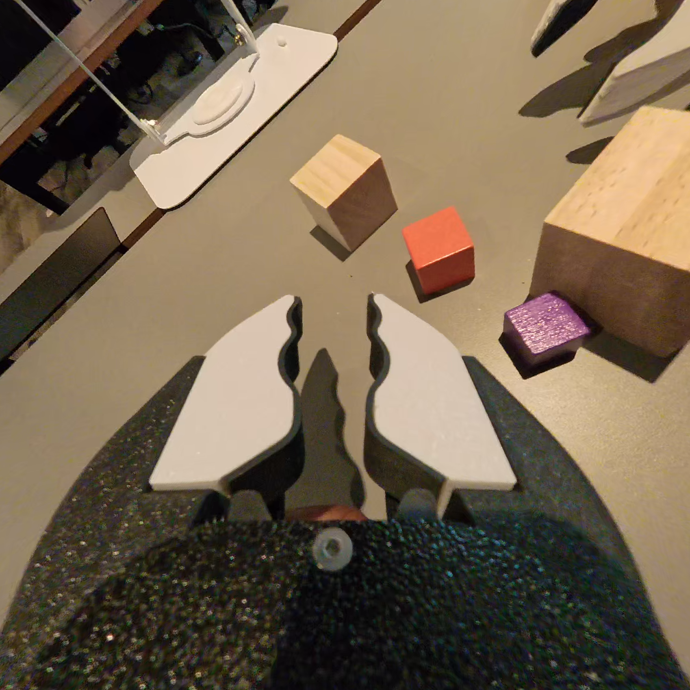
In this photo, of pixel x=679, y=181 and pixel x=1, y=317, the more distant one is pixel x=1, y=317.
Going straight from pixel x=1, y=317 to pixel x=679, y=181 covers 526mm.
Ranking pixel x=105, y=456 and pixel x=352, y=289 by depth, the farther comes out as pixel x=352, y=289.
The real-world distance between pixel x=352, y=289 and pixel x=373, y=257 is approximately 23mm.
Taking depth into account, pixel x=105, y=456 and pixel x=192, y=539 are 31mm apart.
